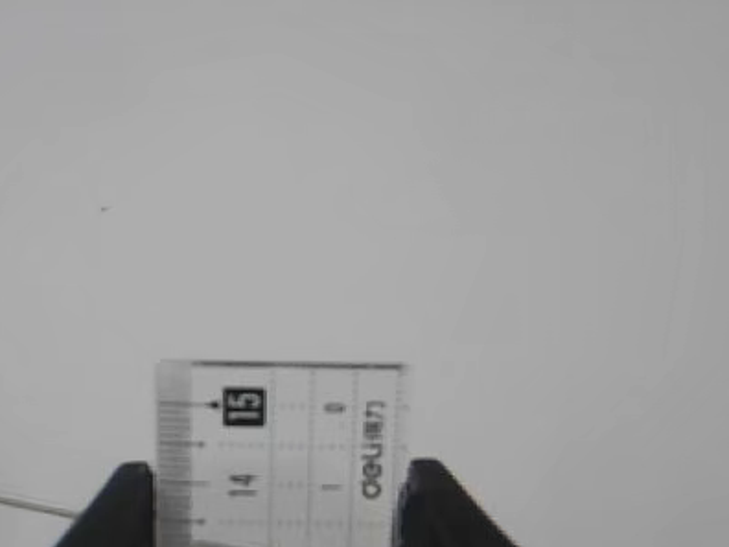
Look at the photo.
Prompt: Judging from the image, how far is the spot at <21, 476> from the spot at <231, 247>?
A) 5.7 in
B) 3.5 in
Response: A)

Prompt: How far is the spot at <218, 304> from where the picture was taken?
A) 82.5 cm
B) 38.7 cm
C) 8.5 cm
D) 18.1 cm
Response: B)

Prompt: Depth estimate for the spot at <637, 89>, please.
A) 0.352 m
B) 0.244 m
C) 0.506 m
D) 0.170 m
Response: C)

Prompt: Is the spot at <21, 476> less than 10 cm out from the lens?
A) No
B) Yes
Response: A)

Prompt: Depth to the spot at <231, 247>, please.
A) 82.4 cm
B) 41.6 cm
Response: B)

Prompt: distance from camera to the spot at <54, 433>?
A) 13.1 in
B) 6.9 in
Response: A)

